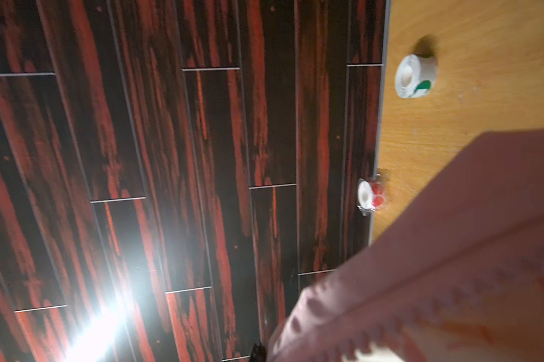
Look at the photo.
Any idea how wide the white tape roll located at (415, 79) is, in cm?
Roughly 5.5 centimetres.
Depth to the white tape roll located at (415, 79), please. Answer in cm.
About 35.0 centimetres from the camera.
